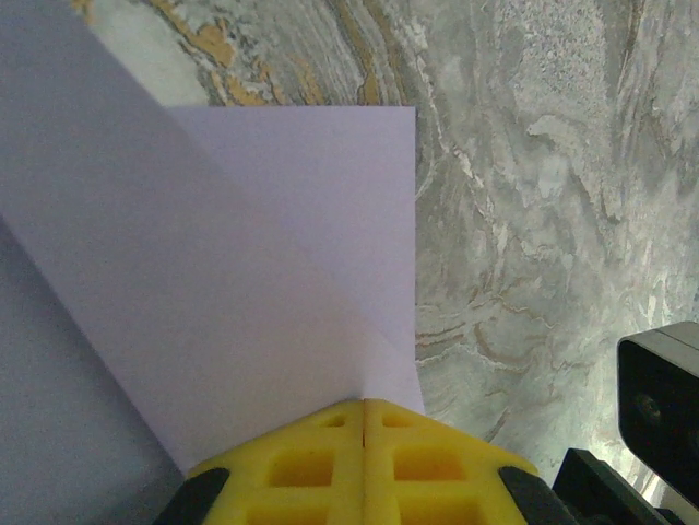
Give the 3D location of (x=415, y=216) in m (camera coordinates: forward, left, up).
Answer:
(0.097, -0.014, 0.011)

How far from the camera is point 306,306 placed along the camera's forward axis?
0.077 meters

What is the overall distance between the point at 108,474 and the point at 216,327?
0.025 metres

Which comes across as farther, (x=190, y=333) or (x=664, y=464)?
(x=664, y=464)

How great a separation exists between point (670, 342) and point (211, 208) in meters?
0.130

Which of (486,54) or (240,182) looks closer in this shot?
(240,182)

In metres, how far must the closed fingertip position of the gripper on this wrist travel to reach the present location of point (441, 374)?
0.035

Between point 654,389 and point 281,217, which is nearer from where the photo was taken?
point 281,217

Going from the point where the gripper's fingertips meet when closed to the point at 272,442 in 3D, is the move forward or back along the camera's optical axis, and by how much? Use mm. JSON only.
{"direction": "back", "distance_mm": 21}

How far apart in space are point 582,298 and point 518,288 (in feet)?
0.237

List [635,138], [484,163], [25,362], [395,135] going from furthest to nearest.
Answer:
[635,138]
[484,163]
[395,135]
[25,362]

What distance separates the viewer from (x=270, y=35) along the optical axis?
6.4 cm

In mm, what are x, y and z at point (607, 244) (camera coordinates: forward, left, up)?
(207, -123, 9)

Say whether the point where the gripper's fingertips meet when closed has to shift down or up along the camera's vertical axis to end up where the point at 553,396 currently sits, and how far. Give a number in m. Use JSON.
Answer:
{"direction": "down", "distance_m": 0.025}

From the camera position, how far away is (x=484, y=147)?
0.112 m

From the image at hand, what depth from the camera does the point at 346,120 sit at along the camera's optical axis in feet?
0.251

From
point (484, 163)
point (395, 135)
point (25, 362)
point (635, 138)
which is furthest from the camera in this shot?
point (635, 138)

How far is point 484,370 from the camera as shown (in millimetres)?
137

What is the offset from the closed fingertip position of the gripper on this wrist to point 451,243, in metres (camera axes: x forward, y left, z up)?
(0.017, -0.023, 0.040)

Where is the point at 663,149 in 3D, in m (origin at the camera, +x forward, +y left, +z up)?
(0.249, -0.181, 0.067)

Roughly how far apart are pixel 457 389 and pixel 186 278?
0.303 ft

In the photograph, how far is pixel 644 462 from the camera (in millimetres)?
133

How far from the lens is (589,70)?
15.2 centimetres

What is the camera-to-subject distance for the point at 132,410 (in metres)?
0.060

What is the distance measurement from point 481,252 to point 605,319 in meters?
0.152

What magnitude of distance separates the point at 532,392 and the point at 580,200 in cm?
7.9

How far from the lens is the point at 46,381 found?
5.2 centimetres
